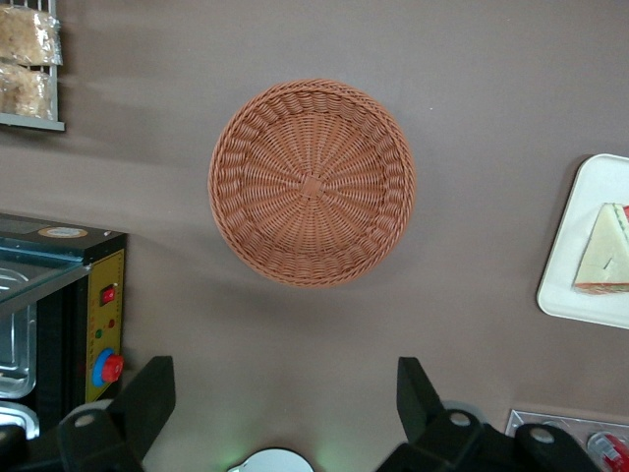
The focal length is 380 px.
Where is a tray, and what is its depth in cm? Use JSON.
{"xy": [601, 182], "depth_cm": 58.1}
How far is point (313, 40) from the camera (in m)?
0.545
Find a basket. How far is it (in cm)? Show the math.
Location: (311, 181)
Edges: (208, 183), (414, 183)
Size in pixels = 414 - 208 = 206 px
Real size ≈ 28.9 cm
Distance = focal length × real size / size in pixels = 380 × 28.9 / 206 = 53.3 cm
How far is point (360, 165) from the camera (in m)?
0.571
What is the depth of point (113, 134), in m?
0.575
